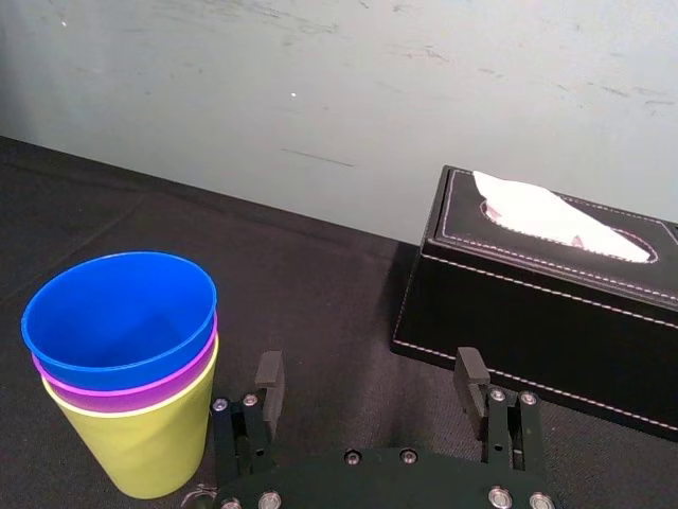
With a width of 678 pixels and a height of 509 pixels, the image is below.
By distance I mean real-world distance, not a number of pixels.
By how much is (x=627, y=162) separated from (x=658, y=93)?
86 millimetres

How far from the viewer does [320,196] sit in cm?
69.9

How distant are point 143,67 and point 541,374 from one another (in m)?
0.713

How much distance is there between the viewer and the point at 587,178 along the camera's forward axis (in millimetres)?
571

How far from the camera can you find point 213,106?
668 millimetres

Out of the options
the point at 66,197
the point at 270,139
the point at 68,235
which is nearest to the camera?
the point at 68,235

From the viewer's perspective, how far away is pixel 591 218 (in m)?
0.271

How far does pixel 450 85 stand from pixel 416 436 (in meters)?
0.471

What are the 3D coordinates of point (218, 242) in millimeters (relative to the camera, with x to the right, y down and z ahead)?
(-110, -17, 368)

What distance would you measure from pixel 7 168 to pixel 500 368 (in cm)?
49.2

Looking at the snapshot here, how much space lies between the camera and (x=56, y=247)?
0.331 metres

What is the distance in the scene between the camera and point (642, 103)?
20.01 inches

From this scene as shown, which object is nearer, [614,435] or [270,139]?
[614,435]

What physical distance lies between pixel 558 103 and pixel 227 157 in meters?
0.508

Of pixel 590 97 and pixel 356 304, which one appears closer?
pixel 356 304

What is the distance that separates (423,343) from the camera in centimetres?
28.1

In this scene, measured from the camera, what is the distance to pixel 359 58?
1.869 ft

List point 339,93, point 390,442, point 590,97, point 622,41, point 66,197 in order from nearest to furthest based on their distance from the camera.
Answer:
point 390,442
point 66,197
point 622,41
point 590,97
point 339,93

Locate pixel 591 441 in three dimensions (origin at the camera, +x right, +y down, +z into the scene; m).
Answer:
(0.155, 0.112, 0.257)

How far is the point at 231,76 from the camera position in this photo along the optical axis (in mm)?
633

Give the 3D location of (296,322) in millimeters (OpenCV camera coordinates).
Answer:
(-34, 45, 304)

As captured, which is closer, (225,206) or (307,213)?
(225,206)

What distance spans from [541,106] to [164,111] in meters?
0.583
